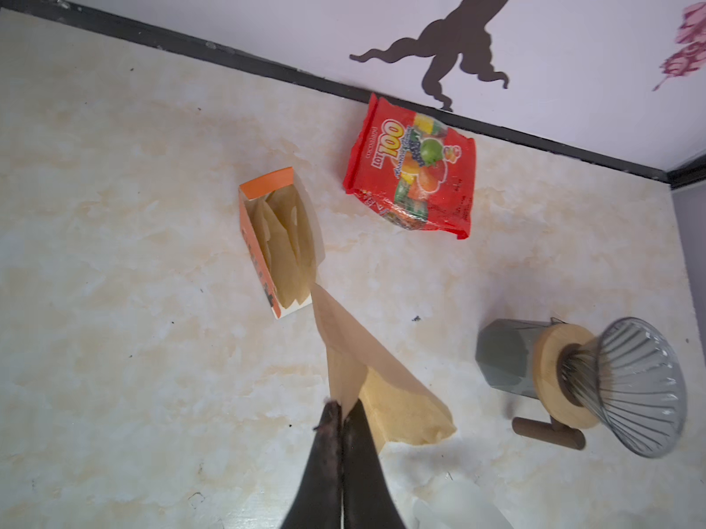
From the viewpoint of this photo, the spot at pixel column 60, row 95 is 12.4 in away.
The spot at pixel column 566, row 103 is at a depth of 19.7 in.
In camera coordinates, the spot at pixel column 390, row 280 has a depth of 15.8 in.
Straight-line distance, the spot at pixel column 690, row 229 to the spot at pixel column 390, row 280: 27.2 in.
The spot at pixel column 690, row 229 has a depth from the camera of 25.1 in.
The depth of the spot at pixel column 681, row 17 is 14.8 in.
The spot at pixel column 566, row 103 lies at a distance from the spot at pixel column 681, row 17 of about 5.6 in.
Seen from the camera, the spot at pixel column 58, row 483 lies at a depth of 10.6 in.
